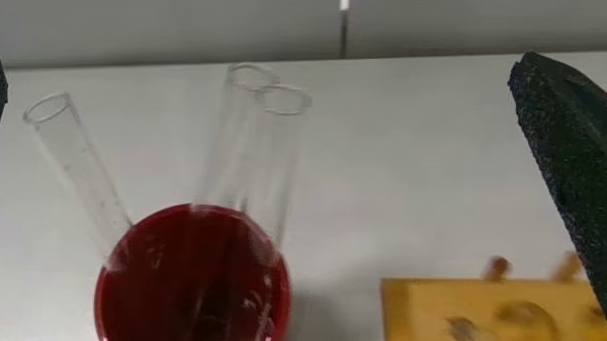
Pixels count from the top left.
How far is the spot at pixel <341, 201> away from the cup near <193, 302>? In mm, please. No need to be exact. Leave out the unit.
113
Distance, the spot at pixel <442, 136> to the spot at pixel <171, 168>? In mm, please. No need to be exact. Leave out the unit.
170
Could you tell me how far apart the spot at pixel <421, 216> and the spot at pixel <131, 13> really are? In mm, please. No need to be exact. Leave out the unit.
222
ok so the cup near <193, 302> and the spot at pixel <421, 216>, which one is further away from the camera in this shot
spot at pixel <421, 216>
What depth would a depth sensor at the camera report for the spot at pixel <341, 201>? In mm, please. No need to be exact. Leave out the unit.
398
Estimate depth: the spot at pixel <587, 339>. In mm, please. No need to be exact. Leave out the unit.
269
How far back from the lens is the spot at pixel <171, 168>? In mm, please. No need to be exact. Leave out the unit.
412
